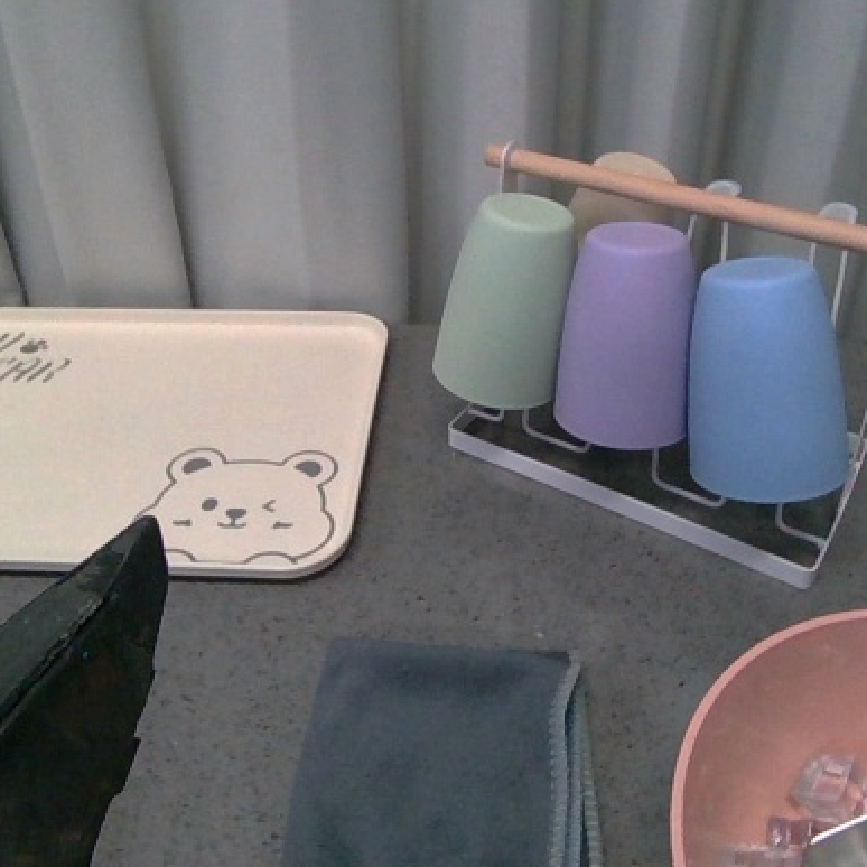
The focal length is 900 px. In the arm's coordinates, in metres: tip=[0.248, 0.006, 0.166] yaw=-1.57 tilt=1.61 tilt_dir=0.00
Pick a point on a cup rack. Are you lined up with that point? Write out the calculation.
Cup rack: at (637, 502)
Where the gripper would land if lowered vertically: below the picture
Error right in the picture ~ 0.095 m
Error up in the picture ~ 0.330 m
Picture right, in the arm's axes = (cos(yaw), sin(yaw)) = (cos(-1.57), sin(-1.57)) = (0.001, -1.000)
Picture up, in the arm's axes = (-sin(yaw), cos(yaw)) = (1.000, 0.001)
Move = error right * picture right + error up * picture up = 0.095 * (0.001, -1.000) + 0.330 * (1.000, 0.001) = (0.330, -0.095) m
Target = tip + move = (0.248, 0.006) + (0.330, -0.095) = (0.578, -0.089) m
Length of the move = sqrt(0.330**2 + (-0.095)**2) = 0.343 m
Lined up (within 0.02 m)? 0.343 >= 0.02, so no
